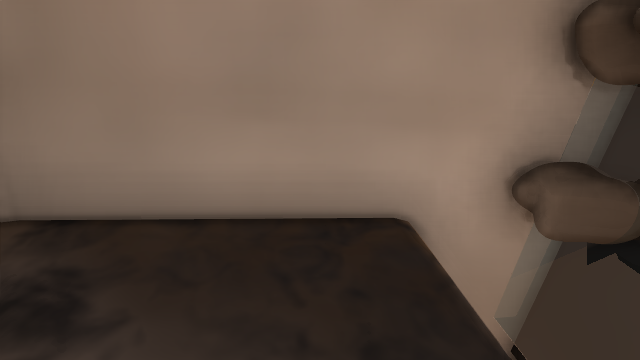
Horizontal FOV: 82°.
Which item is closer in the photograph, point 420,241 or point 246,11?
point 246,11

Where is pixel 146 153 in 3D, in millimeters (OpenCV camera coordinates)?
(-100, -15, 211)

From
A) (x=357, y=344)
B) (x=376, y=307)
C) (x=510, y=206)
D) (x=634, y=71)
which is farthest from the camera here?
(x=510, y=206)

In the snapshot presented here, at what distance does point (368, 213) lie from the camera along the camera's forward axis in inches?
10.23

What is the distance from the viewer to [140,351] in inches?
5.78

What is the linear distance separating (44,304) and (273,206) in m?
0.127

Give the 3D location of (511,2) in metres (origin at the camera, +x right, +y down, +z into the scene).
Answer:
(0.111, -0.103, 0.213)

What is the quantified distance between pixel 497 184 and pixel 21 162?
0.303 metres

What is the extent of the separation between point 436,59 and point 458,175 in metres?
0.085

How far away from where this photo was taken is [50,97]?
18.9 cm

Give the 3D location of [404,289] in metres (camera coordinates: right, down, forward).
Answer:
(0.046, 0.059, 0.197)

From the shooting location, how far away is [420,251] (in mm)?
233

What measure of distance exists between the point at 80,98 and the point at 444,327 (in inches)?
8.58

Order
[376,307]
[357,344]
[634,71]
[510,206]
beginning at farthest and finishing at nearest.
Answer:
[510,206] > [634,71] > [376,307] > [357,344]

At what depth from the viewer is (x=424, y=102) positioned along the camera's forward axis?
230 mm

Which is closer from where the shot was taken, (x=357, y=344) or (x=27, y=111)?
(x=357, y=344)

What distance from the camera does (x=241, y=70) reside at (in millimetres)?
201

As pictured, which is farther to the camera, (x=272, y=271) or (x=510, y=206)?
(x=510, y=206)

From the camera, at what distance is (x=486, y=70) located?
22.8cm

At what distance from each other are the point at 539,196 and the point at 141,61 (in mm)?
244

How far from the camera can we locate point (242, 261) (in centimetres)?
20.3

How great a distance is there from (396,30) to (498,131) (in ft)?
0.339

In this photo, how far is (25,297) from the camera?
0.540 feet
